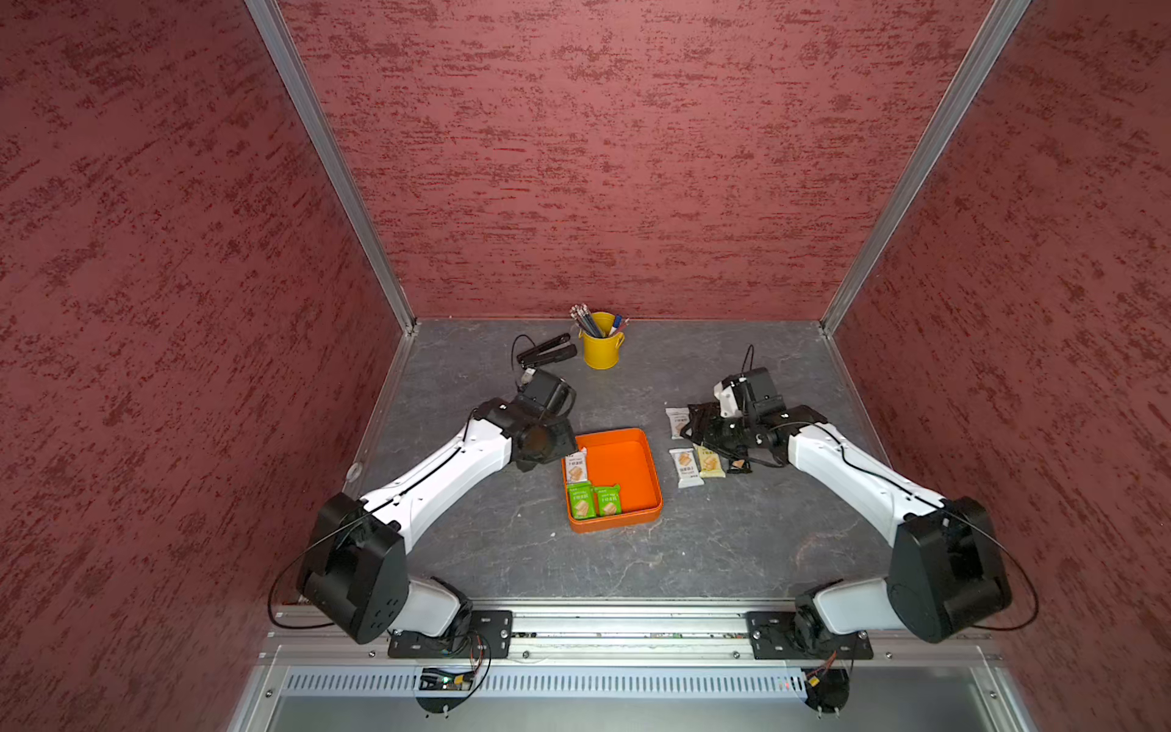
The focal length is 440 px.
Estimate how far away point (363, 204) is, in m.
0.989
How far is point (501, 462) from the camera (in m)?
0.577
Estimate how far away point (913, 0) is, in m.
0.717
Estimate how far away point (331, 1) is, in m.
0.717
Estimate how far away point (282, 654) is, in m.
0.742
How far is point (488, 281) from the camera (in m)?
1.169
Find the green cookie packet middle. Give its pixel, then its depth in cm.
(609, 496), 89.8 cm
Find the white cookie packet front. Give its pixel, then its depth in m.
(685, 464), 0.946 m
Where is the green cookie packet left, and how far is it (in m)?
(582, 493), 0.883 m
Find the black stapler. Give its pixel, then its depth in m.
(560, 347), 1.149 m
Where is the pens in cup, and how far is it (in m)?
(580, 312), 1.016 m
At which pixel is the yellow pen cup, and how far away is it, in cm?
(600, 352), 109.3 cm
